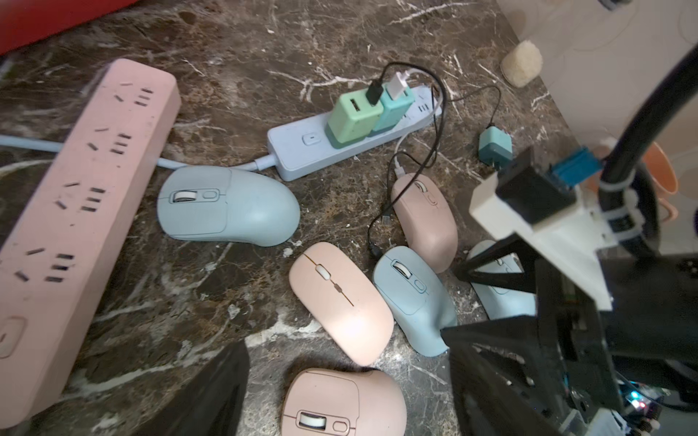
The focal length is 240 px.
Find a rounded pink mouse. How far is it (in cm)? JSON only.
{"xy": [344, 403], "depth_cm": 18.2}
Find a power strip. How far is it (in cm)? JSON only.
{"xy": [297, 152], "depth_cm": 23.2}
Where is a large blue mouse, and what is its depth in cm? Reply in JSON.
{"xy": [226, 205], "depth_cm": 18.8}
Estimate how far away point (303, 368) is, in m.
0.208
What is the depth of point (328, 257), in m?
0.223
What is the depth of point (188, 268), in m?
0.199
